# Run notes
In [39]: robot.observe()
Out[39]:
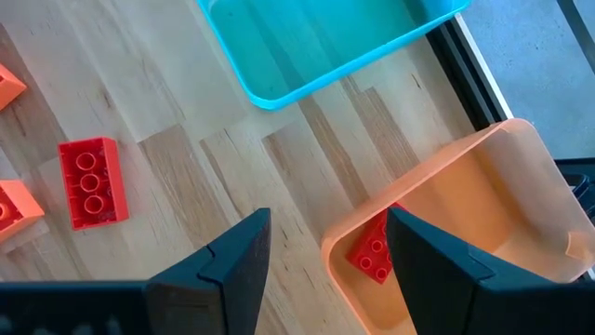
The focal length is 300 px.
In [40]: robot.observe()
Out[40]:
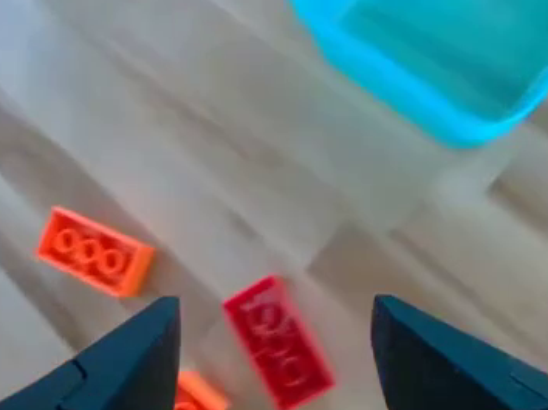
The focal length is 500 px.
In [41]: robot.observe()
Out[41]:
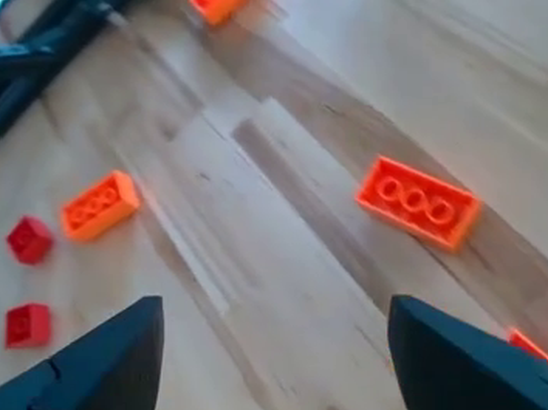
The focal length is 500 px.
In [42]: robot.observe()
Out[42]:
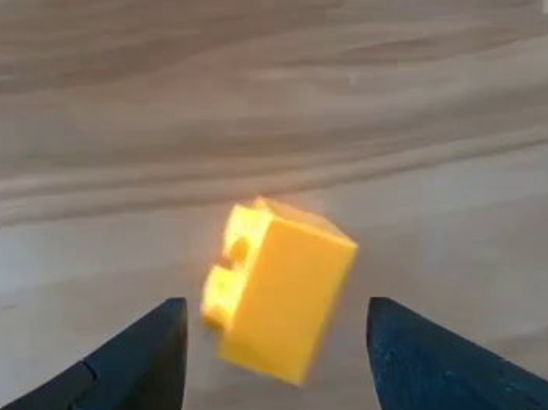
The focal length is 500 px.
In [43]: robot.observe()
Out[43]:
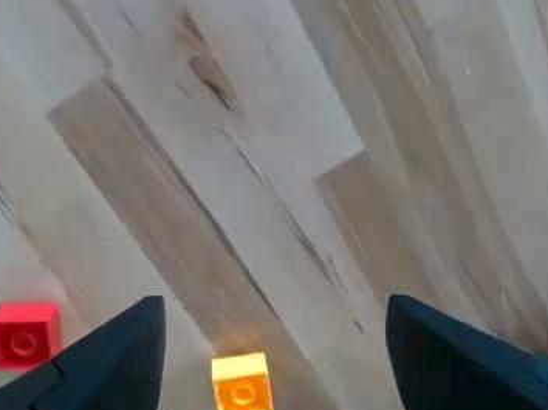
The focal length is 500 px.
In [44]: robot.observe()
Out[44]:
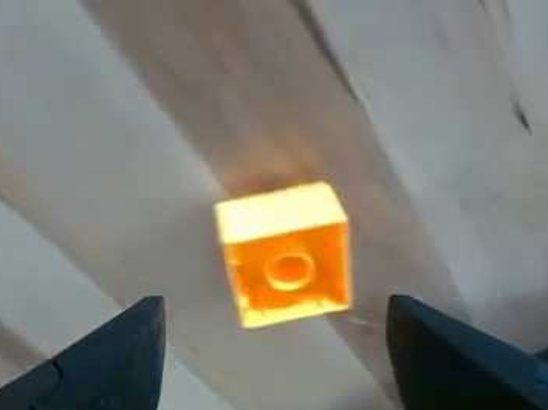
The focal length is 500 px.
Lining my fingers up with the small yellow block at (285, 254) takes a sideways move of 0.3 centimeters right.
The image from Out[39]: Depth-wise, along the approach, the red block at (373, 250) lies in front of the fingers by 10.9 centimeters.
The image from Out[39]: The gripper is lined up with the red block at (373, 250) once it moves 4.5 centimeters right and 9.2 centimeters down.
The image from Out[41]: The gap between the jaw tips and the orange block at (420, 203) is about 21.8 centimeters.
